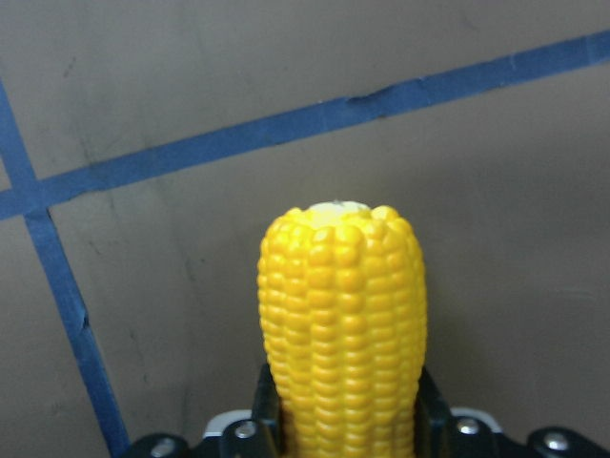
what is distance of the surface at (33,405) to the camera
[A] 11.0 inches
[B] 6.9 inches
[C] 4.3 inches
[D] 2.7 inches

B

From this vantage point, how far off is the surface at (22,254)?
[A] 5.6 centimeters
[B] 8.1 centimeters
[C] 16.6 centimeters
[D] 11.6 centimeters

C

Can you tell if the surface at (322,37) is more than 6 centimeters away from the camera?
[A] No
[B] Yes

B

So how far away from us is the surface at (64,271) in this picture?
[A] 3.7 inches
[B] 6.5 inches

B

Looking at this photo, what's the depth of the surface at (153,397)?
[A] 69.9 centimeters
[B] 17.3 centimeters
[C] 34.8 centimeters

B

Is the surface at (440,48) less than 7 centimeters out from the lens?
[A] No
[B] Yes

A

